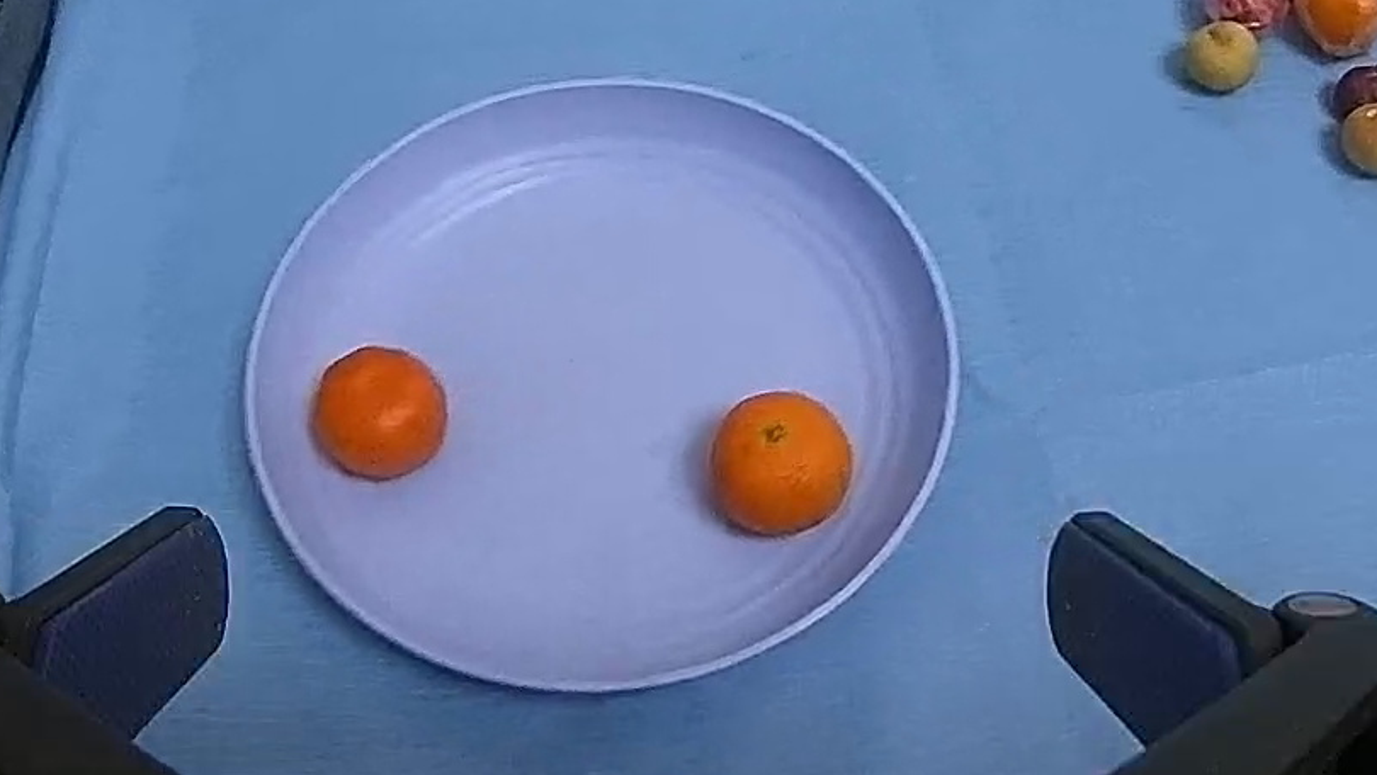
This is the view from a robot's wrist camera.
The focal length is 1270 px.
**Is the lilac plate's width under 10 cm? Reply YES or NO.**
NO

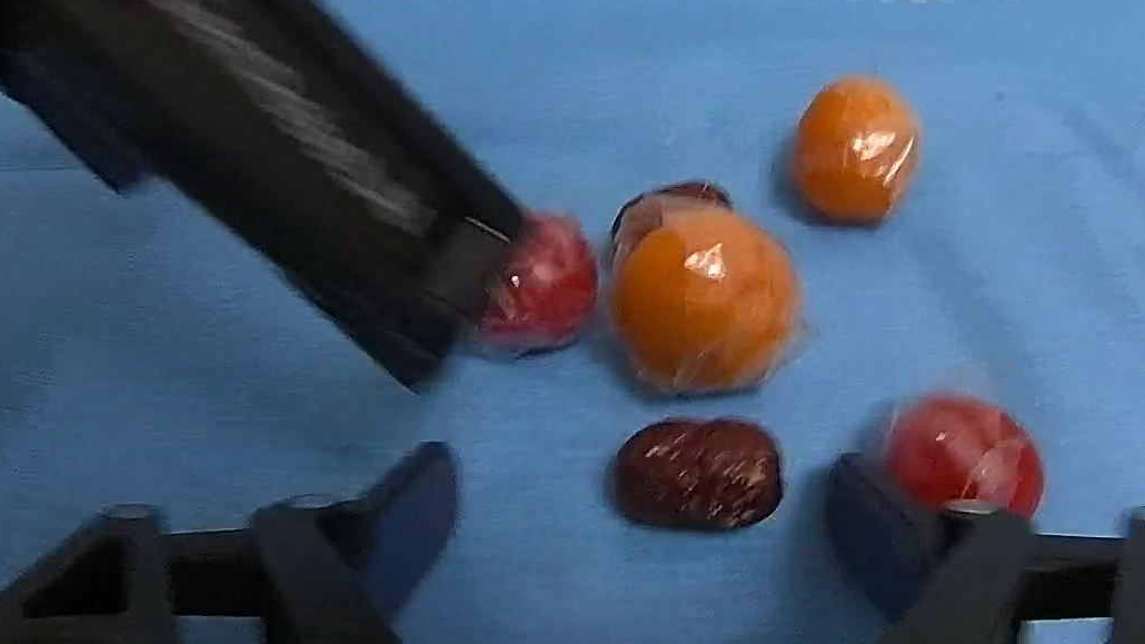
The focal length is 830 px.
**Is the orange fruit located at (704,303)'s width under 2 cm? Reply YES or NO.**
NO

